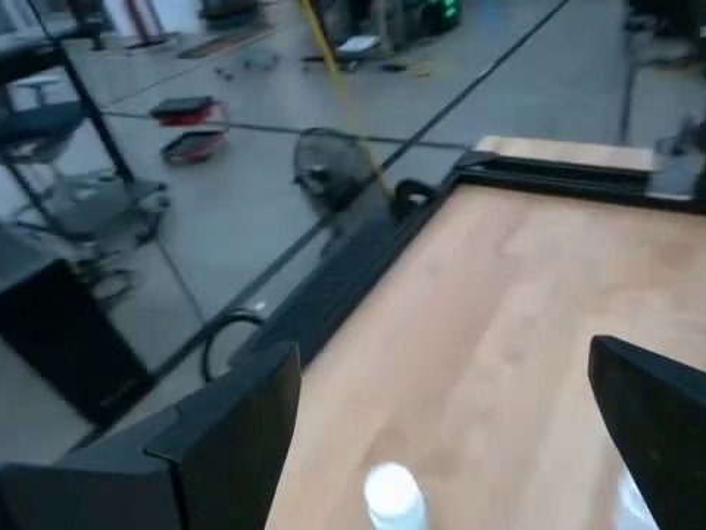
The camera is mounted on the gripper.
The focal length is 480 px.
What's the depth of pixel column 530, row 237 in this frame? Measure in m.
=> The camera sees pixel column 530, row 237 at a depth of 0.624 m.
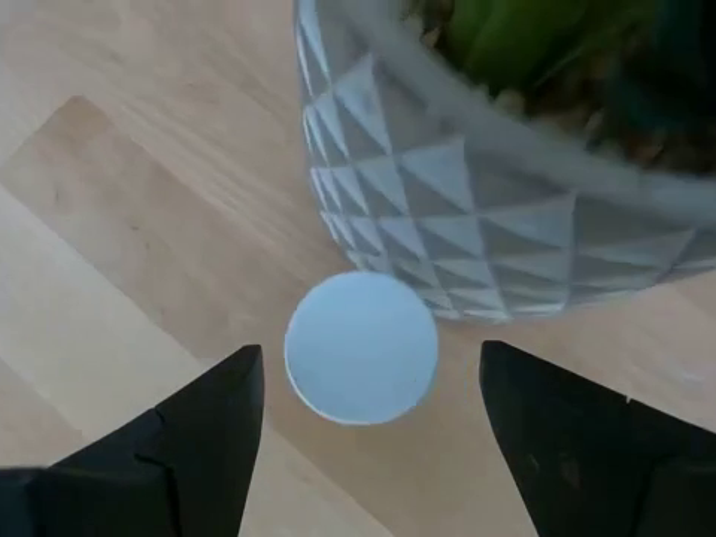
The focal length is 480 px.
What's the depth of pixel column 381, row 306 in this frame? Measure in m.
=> The camera sees pixel column 381, row 306 at a depth of 0.115 m.
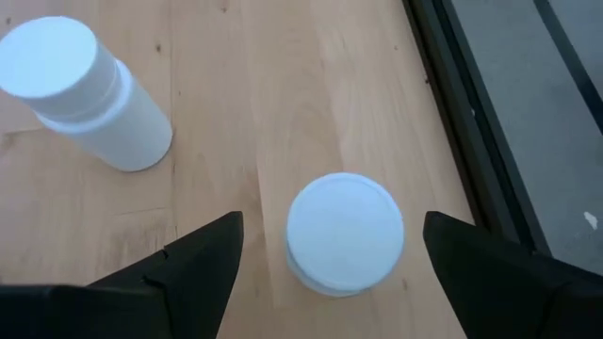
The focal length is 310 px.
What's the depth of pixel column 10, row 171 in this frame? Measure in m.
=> The camera sees pixel column 10, row 171 at a depth of 0.175 m.
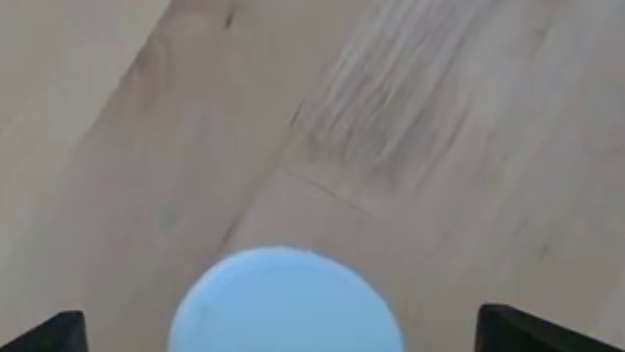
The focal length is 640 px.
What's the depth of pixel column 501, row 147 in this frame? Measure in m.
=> The camera sees pixel column 501, row 147 at a depth of 0.184 m.
